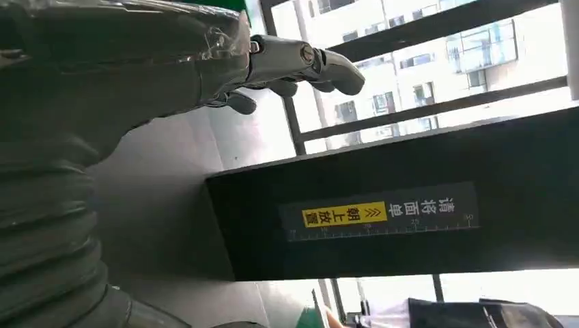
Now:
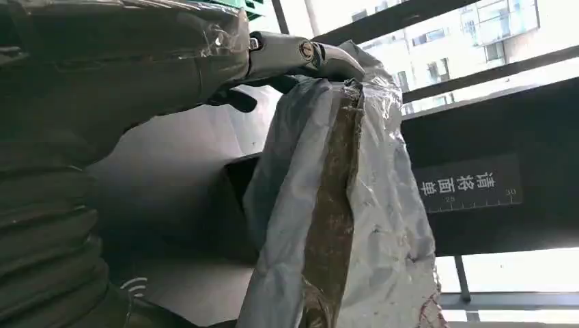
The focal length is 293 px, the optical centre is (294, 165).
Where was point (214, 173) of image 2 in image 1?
[196, 186]
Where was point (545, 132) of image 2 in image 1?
[498, 164]
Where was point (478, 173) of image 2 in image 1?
[440, 198]
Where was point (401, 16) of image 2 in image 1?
[389, 40]
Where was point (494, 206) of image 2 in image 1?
[454, 229]
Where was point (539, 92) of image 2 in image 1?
[493, 128]
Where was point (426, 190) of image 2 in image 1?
[393, 212]
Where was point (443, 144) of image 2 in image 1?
[410, 170]
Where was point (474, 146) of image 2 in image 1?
[437, 173]
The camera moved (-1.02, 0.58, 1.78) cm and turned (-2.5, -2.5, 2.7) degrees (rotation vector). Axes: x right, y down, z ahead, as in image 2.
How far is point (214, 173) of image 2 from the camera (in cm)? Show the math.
Match in image 1: (196, 186)
Lens distortion: small
Corrected for the turn = (196, 186) rotated by (2.5, 2.5, -2.7) degrees = (211, 177)
Disparity in y = 177 − 173 = 4 px, too small to triangulate
Estimated depth ≈ 33.9 cm
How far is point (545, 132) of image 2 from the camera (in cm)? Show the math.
Match in image 1: (498, 164)
Lens distortion: small
Corrected for the turn = (498, 164) rotated by (2.5, 2.5, -2.7) degrees = (517, 141)
Disparity in x = 517 − 545 = -28 px
Pixels from centre = 517 − 294 = 223 px
Depth = (focal length × move right − pixels from centre × move ahead) / disparity = (293 × (-1.02) − 223 × 1.78) / (-28) = (-298.86 − 396.94) / (-28) = -695.8 / (-28) = 24.8 cm
